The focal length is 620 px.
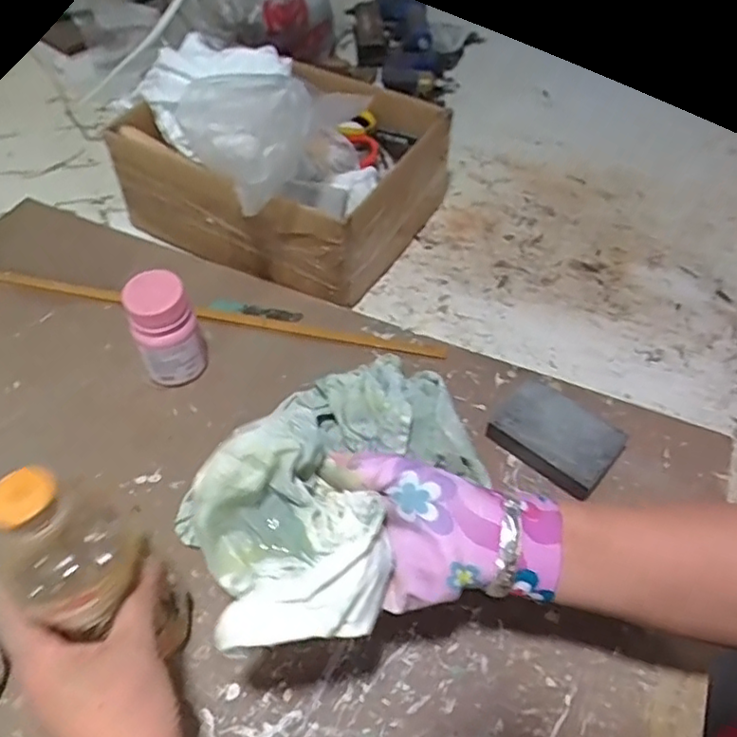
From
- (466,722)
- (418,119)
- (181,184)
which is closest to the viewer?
(466,722)

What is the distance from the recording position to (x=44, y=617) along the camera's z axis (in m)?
0.326

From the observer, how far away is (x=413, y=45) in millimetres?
1079

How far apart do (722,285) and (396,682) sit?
0.529 metres

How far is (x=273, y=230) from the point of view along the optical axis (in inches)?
25.16

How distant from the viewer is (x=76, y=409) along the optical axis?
580 millimetres

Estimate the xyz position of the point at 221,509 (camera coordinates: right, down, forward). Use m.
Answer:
(-0.083, 0.080, 0.351)

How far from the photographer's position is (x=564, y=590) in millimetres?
362

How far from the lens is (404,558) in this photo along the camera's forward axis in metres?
0.369

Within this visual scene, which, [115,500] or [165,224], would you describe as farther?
[165,224]

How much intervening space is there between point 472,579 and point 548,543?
4.9 cm

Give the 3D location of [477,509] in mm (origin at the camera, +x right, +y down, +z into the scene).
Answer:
(64, 84, 368)

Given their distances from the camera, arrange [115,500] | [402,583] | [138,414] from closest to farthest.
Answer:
1. [402,583]
2. [115,500]
3. [138,414]

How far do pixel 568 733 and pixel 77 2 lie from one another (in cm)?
119.9

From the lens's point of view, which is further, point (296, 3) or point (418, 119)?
point (296, 3)

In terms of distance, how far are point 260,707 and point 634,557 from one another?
0.862 ft

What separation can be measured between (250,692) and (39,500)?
22.2cm

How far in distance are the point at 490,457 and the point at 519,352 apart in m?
0.140

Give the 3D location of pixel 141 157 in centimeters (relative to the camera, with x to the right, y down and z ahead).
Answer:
(-24.8, -23.1, 68.1)

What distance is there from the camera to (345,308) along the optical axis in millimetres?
668

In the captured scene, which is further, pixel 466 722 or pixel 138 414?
pixel 138 414

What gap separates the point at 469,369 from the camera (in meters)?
0.607

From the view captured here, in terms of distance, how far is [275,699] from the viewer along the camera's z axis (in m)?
0.422
